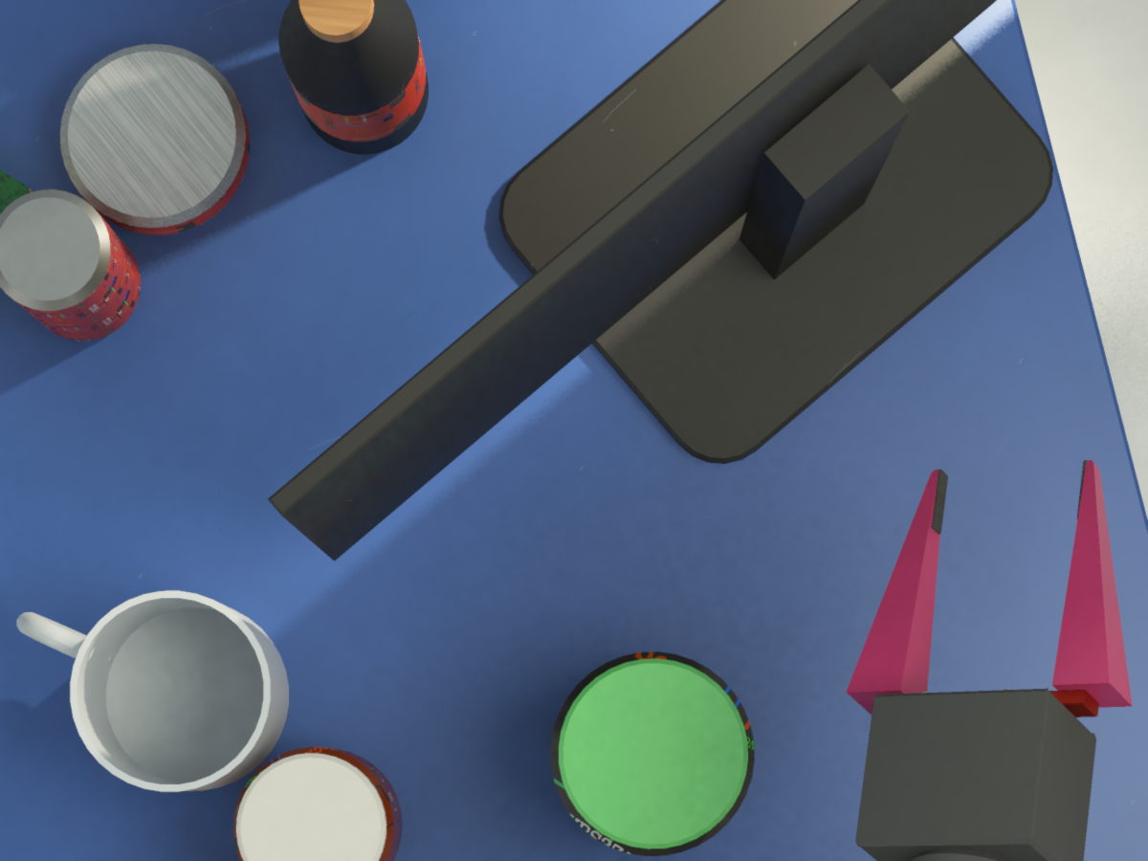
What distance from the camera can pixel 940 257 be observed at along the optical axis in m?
1.933

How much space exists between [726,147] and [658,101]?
1.260 ft

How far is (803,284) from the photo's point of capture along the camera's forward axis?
193.2 centimetres

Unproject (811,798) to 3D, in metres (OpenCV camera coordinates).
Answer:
(0.109, 0.169, 1.922)

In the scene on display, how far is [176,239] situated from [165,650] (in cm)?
19.1

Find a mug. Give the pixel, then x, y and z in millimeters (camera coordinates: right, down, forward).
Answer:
(172, 690), at (-184, 119, 1923)

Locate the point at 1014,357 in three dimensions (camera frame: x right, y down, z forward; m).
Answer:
(0.204, -0.034, 1.939)

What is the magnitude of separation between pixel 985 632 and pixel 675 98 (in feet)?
0.937

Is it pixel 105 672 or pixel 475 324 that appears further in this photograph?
pixel 105 672

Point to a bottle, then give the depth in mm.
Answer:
[356,71], 1782 mm

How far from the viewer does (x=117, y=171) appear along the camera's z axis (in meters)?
1.911

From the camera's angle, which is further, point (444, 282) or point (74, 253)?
point (444, 282)

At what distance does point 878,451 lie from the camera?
6.349ft

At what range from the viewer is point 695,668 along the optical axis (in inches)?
70.77

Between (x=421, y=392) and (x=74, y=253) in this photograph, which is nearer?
(x=421, y=392)

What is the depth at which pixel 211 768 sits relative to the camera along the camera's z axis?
192.0 centimetres

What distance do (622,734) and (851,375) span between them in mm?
247

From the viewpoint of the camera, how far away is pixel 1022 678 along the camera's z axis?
1.927m

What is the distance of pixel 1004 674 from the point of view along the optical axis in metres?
1.927
